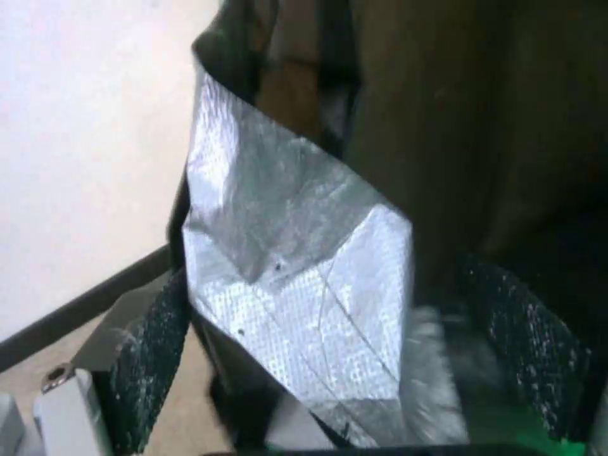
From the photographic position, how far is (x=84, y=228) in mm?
554

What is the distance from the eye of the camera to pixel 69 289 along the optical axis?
24.04 inches

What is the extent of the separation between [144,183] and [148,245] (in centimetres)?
11.5

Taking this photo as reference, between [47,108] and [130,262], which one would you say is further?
[130,262]

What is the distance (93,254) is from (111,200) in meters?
0.114

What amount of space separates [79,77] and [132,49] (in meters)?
0.080

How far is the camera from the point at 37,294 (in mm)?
596

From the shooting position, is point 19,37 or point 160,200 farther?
point 160,200

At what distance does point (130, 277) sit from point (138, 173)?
19.8cm

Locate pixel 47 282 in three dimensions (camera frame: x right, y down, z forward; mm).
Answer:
(-494, 73, 588)

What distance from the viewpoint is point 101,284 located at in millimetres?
625

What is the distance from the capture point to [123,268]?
2.060 feet

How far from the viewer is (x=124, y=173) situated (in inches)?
20.31

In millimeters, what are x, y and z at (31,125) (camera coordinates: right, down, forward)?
(-392, -115, 440)

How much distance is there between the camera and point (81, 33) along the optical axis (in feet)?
1.296

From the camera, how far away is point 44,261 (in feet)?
1.878

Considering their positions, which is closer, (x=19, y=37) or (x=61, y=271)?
(x=19, y=37)

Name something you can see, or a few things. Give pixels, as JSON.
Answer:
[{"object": "bag", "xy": [297, 278]}]
